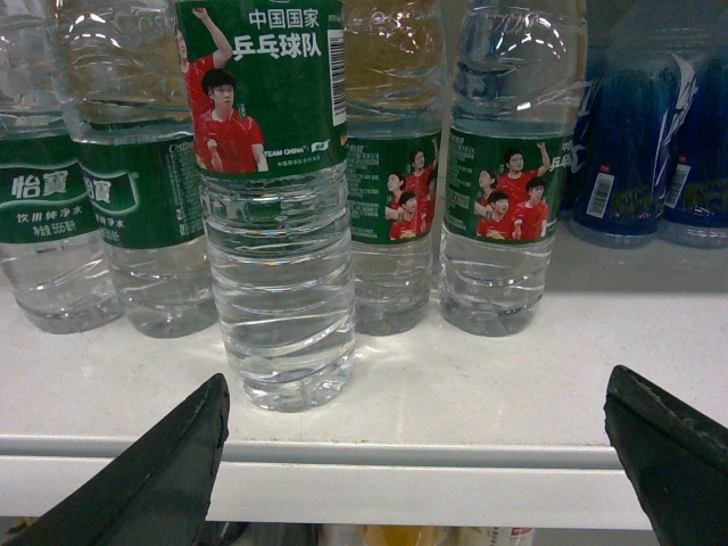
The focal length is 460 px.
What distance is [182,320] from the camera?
267 mm

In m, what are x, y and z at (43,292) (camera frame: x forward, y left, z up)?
(0.260, 0.191, -0.005)

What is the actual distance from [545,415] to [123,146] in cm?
23.9

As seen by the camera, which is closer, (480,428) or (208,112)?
(208,112)

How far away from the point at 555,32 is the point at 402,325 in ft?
0.556

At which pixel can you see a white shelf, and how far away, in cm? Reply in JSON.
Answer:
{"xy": [490, 393], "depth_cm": 23.3}

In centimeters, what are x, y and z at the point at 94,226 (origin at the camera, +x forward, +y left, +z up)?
(25.5, 15.8, 3.3)

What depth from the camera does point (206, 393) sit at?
91 millimetres

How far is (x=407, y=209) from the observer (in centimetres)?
23.2

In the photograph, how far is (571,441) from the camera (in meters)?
0.206

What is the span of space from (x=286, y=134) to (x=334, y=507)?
15.8 cm

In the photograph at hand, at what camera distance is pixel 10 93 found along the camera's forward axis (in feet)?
0.695

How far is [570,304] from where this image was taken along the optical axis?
0.306 meters

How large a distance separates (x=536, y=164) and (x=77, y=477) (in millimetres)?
256

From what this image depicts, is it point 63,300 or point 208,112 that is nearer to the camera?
point 208,112

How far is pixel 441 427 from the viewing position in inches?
8.37

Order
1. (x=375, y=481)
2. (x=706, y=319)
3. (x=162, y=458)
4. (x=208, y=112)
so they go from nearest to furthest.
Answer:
(x=162, y=458)
(x=208, y=112)
(x=375, y=481)
(x=706, y=319)

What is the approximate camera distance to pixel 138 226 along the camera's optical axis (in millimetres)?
229
